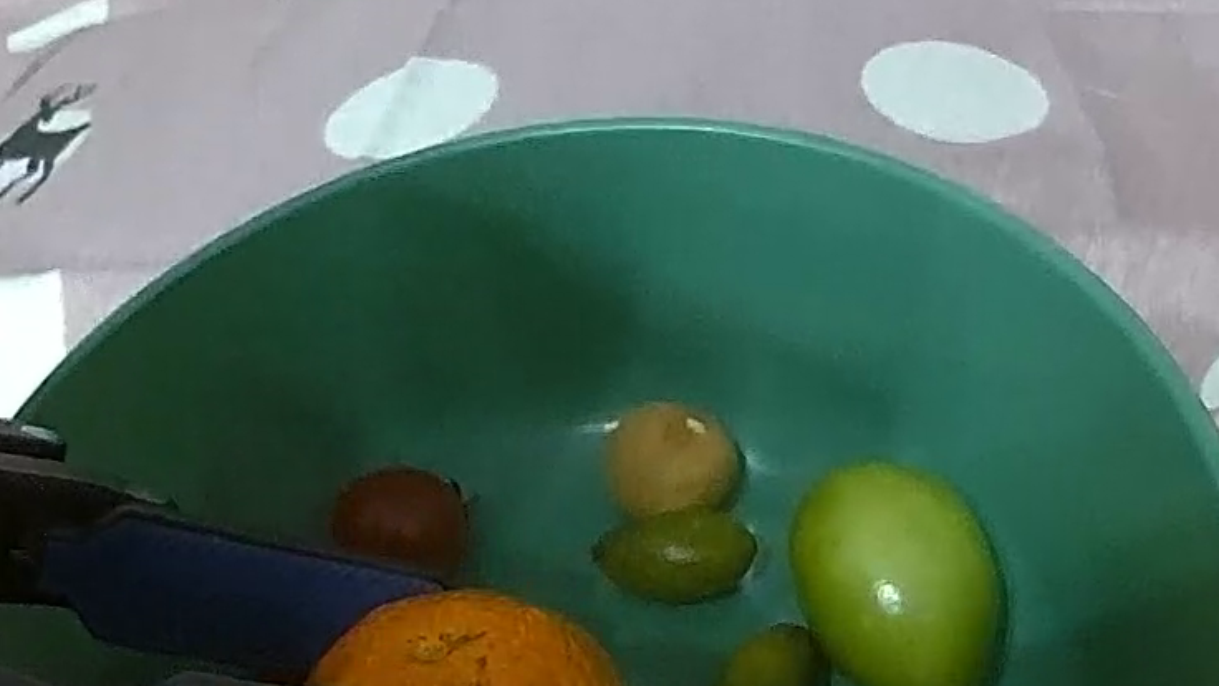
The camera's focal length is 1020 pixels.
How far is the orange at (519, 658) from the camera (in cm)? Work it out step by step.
True span ≈ 3.4 cm
Endpoints: (341, 635), (619, 672)
Apparent span = √((619 − 341)² + (672 − 635)²) = 280 px
Distance = focal length × true span ÷ apparent span = 1020 × 3.4 ÷ 280 = 12.4 cm
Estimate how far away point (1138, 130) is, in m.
0.28
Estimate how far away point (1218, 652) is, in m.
0.10
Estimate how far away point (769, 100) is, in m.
0.33
